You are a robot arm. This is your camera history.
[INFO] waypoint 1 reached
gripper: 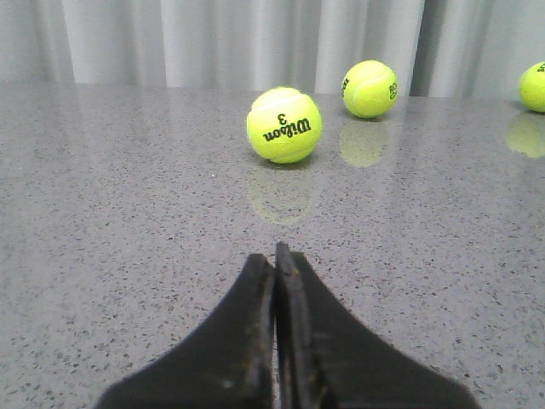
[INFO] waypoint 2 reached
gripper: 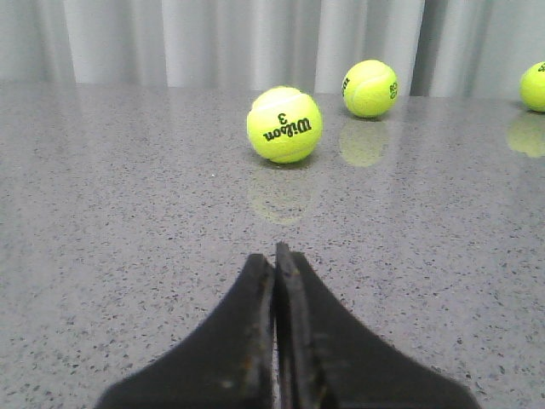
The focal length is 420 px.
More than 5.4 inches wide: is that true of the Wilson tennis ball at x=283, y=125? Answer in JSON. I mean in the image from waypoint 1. {"value": false}
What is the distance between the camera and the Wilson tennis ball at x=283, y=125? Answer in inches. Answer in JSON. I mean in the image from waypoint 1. {"value_in": 13.6}
